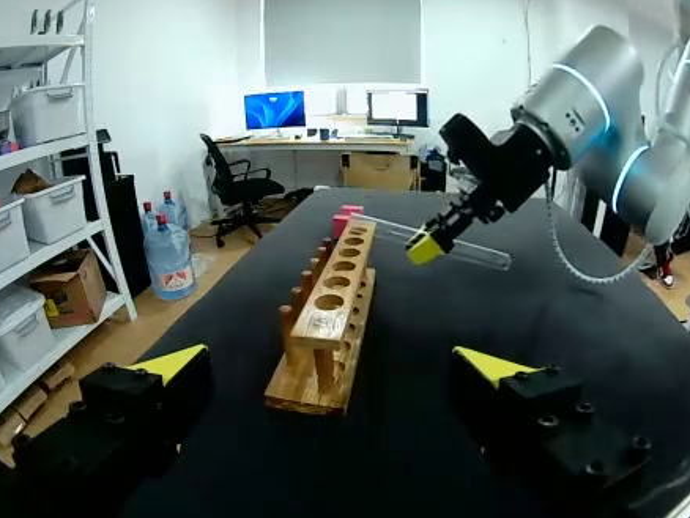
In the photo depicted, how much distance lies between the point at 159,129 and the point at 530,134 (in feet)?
8.406

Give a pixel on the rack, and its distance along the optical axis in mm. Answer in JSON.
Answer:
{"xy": [330, 310], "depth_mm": 244}

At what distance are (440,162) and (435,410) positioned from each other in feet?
8.702

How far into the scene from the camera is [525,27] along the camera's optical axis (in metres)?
2.039

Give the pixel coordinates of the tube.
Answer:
(471,249)

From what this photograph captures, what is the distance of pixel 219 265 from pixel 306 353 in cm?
200.9

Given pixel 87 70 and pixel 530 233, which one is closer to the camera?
pixel 530 233

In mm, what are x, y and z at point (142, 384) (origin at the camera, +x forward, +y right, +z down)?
(65, -48, 31)

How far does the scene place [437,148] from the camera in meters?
2.747

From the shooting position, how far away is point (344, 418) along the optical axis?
249mm

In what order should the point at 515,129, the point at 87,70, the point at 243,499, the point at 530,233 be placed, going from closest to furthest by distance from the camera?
the point at 243,499, the point at 515,129, the point at 530,233, the point at 87,70

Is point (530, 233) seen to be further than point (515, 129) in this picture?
Yes

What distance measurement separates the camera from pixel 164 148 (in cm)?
219.8

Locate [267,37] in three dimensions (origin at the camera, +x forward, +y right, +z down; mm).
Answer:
(2600, -733, -2116)

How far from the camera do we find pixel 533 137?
0.926 feet

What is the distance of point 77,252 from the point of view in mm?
1239

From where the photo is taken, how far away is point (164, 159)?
7.311 feet

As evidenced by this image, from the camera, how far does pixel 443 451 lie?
21.3 cm

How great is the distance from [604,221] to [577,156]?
2467 mm
